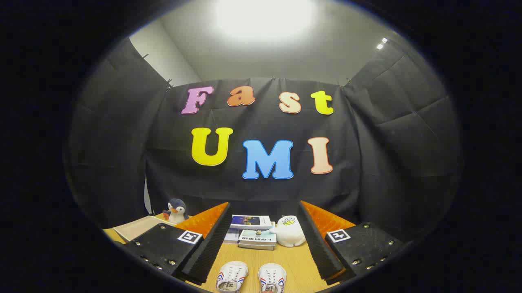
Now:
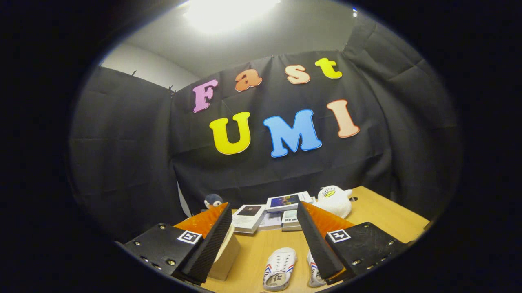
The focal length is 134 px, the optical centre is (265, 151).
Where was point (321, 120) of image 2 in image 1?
[299, 153]
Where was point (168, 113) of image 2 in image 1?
[158, 107]
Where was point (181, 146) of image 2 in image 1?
[159, 144]
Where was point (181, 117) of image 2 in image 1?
[168, 114]
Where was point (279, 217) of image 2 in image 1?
[237, 234]
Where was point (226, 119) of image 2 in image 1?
[208, 130]
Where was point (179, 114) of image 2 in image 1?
[167, 110]
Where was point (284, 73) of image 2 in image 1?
[277, 98]
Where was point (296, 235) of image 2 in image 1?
[250, 252]
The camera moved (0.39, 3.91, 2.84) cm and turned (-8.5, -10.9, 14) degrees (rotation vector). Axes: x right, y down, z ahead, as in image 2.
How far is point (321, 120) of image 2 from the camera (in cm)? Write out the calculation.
In image 1: (299, 153)
Lens distortion: too large to triangulate
Depth ~ 85.0 cm
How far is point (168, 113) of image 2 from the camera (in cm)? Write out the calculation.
In image 1: (158, 107)
Lens distortion: too large to triangulate
Depth ~ 107.7 cm
